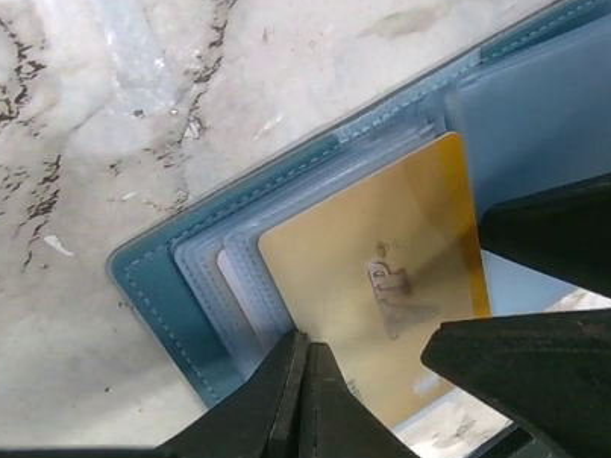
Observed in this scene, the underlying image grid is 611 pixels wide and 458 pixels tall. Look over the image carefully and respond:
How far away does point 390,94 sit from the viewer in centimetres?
14.3

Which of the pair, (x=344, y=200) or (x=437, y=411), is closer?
(x=344, y=200)

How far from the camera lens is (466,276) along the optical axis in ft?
0.545

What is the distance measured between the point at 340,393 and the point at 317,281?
4.8 cm

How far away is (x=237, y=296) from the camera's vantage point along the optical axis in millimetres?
141

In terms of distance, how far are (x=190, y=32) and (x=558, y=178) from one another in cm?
11.3

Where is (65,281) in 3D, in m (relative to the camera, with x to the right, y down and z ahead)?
(-0.050, 0.011, 0.126)

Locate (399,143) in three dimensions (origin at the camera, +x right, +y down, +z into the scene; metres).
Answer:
(0.023, -0.020, 0.144)

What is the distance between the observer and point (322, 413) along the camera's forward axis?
0.299 ft

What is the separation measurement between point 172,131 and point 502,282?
11.1 cm

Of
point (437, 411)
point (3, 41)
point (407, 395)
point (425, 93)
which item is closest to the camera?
point (3, 41)

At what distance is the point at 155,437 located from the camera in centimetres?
15.6

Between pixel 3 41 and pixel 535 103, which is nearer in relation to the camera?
pixel 3 41

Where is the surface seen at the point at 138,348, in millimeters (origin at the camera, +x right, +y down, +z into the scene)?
(-40, 28, 141)

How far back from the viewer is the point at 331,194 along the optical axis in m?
0.139

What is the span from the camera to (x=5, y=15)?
0.101m

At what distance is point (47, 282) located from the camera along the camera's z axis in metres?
0.124

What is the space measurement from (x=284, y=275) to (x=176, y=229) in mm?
28

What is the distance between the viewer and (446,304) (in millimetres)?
167

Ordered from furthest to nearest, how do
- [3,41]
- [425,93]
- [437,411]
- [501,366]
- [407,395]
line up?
[437,411] > [407,395] > [425,93] > [501,366] > [3,41]

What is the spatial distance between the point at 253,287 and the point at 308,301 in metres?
0.015

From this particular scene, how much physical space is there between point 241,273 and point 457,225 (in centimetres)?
5.9

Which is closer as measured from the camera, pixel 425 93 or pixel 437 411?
pixel 425 93
